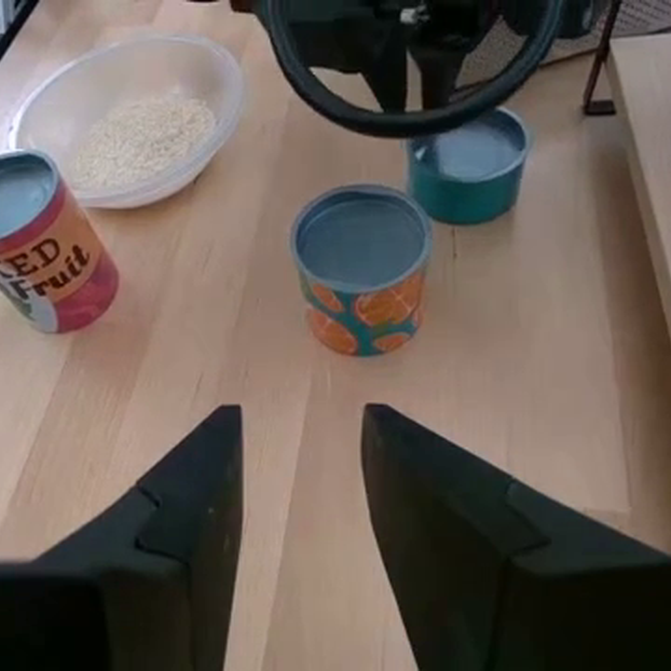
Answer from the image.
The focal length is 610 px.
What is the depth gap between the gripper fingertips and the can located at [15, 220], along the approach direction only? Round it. Roughly 21 cm.
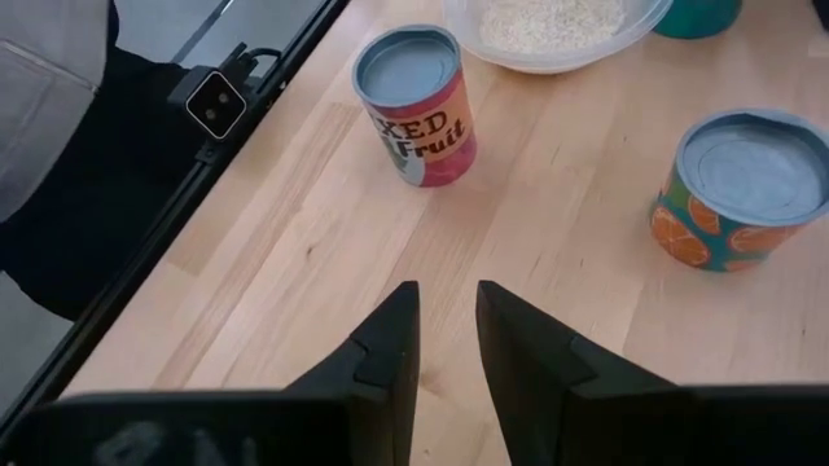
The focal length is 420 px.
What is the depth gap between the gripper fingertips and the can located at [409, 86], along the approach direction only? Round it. Roughly 16 cm.
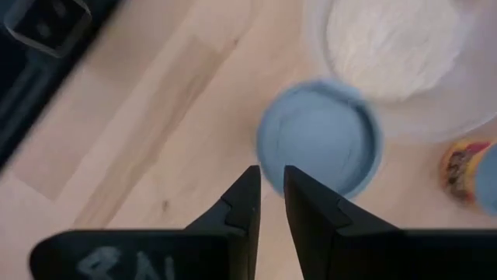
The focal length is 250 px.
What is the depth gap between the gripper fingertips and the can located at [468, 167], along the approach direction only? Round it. Roughly 8 cm.
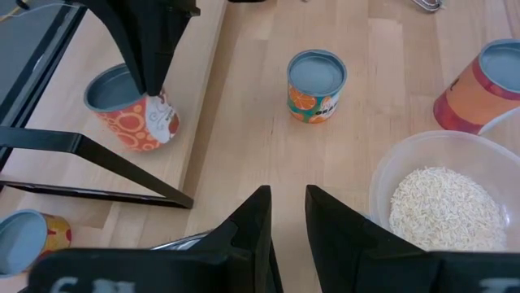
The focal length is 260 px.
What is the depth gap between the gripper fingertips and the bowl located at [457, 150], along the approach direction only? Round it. Roughly 15 cm.
